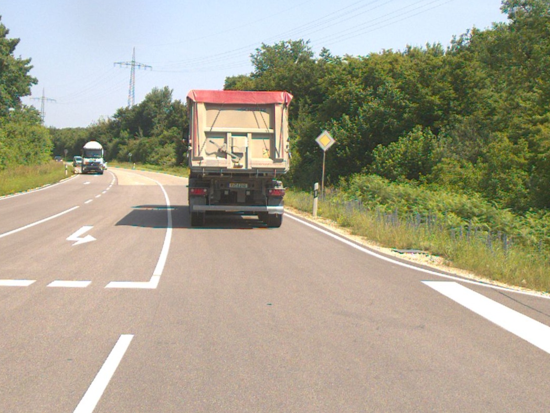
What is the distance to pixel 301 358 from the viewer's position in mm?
7248

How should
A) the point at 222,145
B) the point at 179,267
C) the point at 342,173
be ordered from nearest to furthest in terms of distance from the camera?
the point at 179,267
the point at 222,145
the point at 342,173

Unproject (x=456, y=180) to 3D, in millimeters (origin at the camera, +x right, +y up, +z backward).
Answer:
(6745, 931, -31641)

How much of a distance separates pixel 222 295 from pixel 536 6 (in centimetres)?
2753

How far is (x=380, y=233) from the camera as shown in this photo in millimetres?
20116

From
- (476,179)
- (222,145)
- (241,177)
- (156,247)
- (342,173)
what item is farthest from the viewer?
(342,173)

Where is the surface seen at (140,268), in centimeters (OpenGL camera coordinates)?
(-211, -92, -1328)

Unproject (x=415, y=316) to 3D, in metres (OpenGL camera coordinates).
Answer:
(1.54, -1.14, -9.39)

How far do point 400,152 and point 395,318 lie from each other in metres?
32.3

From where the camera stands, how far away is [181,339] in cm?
793

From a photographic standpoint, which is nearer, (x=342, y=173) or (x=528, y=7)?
(x=528, y=7)

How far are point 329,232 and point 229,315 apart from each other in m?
12.3

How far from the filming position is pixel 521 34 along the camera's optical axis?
128ft

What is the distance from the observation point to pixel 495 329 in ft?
28.3

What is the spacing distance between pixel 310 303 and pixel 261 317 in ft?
3.68

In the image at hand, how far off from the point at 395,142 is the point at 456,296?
3828 centimetres

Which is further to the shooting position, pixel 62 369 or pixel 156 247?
pixel 156 247

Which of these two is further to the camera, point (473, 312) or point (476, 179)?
point (476, 179)

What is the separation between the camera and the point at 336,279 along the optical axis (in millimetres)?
12421

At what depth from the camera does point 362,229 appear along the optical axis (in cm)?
2204

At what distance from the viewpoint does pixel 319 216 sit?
2851 centimetres

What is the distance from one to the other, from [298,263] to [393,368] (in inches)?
295

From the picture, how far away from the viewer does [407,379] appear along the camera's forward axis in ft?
21.5
